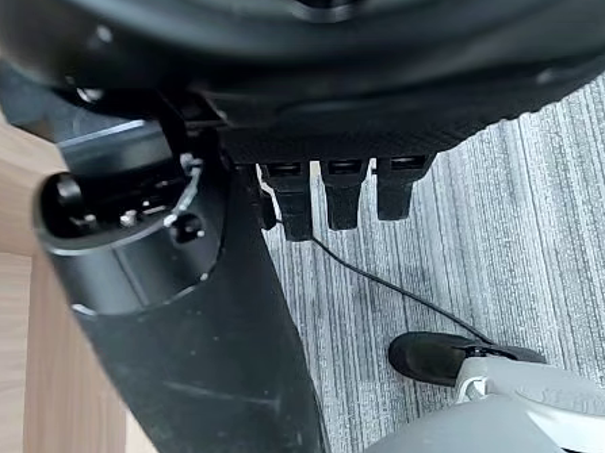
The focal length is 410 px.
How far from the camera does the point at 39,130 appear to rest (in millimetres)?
63

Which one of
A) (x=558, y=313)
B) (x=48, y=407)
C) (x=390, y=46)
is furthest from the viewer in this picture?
(x=48, y=407)

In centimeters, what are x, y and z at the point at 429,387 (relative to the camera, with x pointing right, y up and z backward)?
(17.4, -22.0, -54.4)

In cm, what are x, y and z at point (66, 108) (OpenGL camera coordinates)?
(-3.5, 1.7, -6.1)

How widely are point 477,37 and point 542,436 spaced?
0.640 ft

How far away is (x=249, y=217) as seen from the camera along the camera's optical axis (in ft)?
0.243

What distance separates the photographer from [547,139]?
1.886ft

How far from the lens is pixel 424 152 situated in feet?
0.269

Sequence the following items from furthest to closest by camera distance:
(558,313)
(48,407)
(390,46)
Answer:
(48,407)
(558,313)
(390,46)

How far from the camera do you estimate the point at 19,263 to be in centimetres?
67.6

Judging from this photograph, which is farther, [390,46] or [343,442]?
[343,442]

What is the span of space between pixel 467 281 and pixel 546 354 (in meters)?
0.128

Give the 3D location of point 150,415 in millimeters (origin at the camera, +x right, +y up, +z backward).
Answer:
(-29, -37, -75)

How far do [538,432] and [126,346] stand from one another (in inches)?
7.82

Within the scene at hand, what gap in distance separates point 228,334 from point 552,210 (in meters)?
0.589

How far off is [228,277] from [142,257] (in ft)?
0.048

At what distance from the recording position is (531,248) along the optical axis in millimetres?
546

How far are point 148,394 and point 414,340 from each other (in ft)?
1.702

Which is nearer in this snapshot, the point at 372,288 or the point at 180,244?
the point at 180,244

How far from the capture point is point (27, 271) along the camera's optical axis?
687mm

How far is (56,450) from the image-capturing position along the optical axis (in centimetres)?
61.7

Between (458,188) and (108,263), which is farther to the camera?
(458,188)

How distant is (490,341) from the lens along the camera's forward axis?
1.746ft
